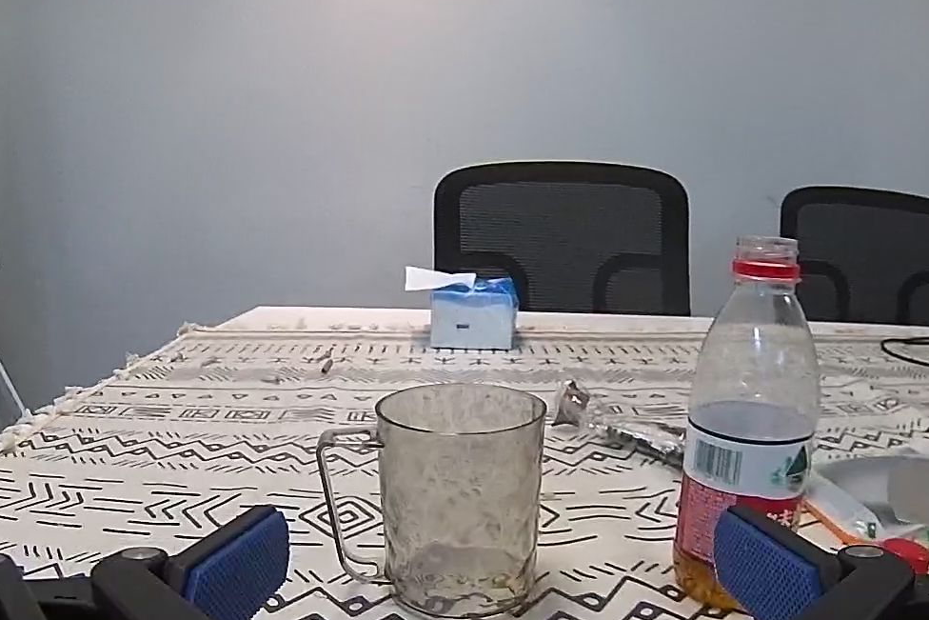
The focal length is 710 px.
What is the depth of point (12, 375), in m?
1.944
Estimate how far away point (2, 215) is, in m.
1.856
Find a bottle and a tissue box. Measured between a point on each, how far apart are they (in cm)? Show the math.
Bottle: at (755, 398), depth ≈ 30.3 cm
Tissue box: at (469, 316), depth ≈ 86.8 cm
Gap across the image ≈ 16.1 cm
Depth gap = 86.8 − 30.3 = 56.5 cm
Total distance = √(gap across the image² + depth gap²) = √(16.1² + 56.5²) = 58.7 cm
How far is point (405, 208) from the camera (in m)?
1.879
